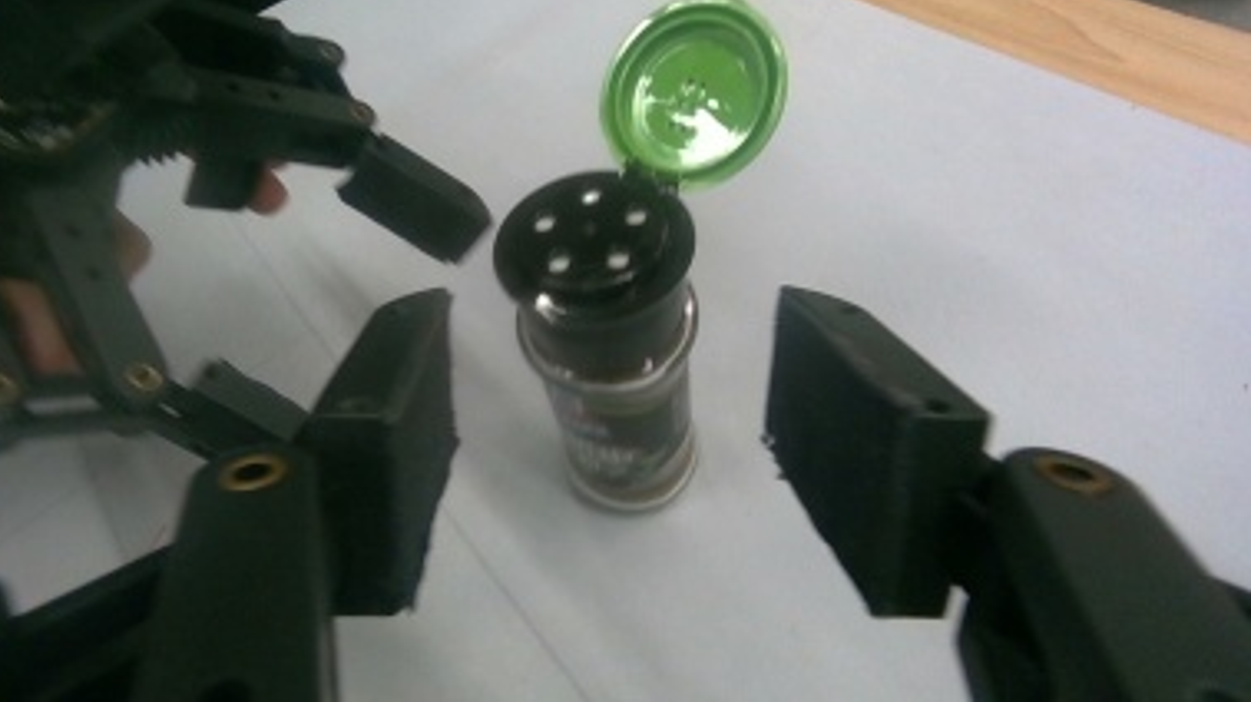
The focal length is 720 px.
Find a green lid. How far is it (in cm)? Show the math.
Position in the image: (696, 74)
Edge pixels: (652, 178), (741, 0)
Size in the image = √((741 − 652)² + (178 − 0)²) = 199 px
True size ≈ 4.1 cm
Distance = focal length × true size / size in the image = 720 × 4.1 / 199 = 14.8 cm
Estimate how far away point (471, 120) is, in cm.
33.9
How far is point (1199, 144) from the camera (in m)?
0.261
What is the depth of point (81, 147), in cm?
14.5
